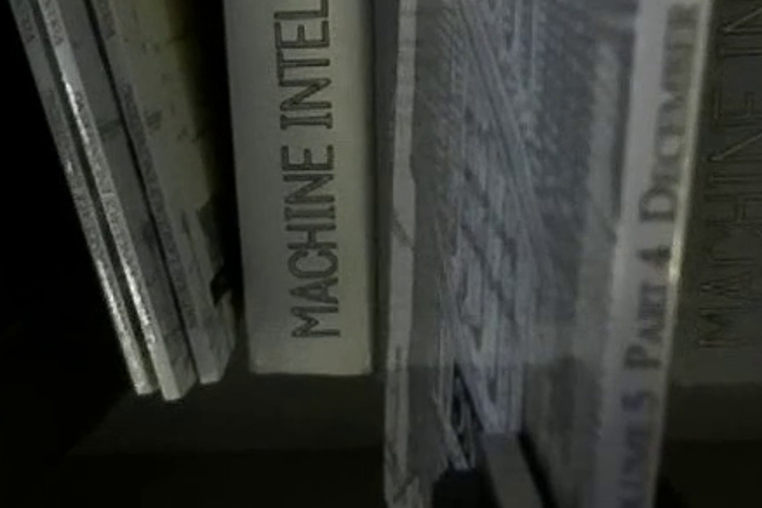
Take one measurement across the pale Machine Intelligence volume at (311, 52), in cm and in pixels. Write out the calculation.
Physical size ≈ 4.1 cm
Endpoints: (228, 55), (369, 51)
Size in pixels = √((369 − 228)² + (55 − 51)²) = 141 px
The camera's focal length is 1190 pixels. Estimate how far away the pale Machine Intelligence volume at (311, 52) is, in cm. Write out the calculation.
Distance = focal length × physical size / size in pixels = 1190 × 4.1 / 141 = 34.6 cm
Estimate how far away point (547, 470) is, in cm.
14.1
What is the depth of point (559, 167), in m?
0.131
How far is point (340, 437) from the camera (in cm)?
55.3
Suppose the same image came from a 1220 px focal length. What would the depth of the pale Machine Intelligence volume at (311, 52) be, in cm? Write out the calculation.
Distance = focal length × physical size / size in pixels = 1220 × 4.1 / 141 = 35.5 cm
